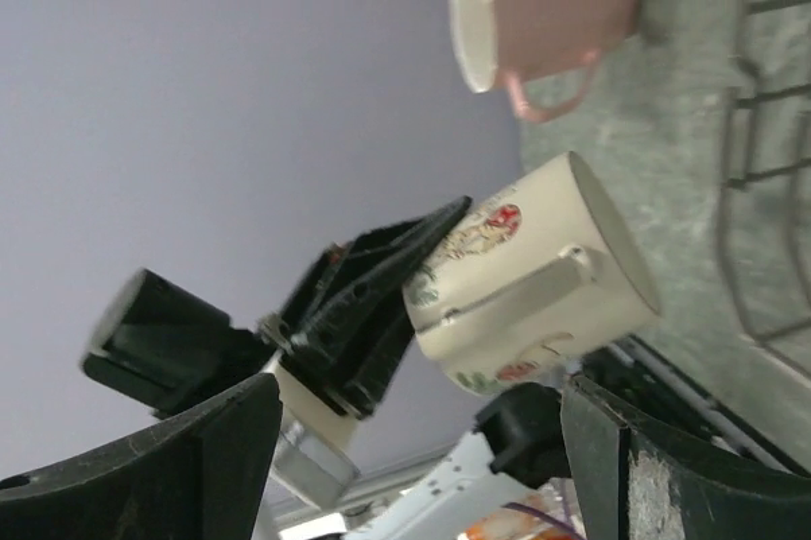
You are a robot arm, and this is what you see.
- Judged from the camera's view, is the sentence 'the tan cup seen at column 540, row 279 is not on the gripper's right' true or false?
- false
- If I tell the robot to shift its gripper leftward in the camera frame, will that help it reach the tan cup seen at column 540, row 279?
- no
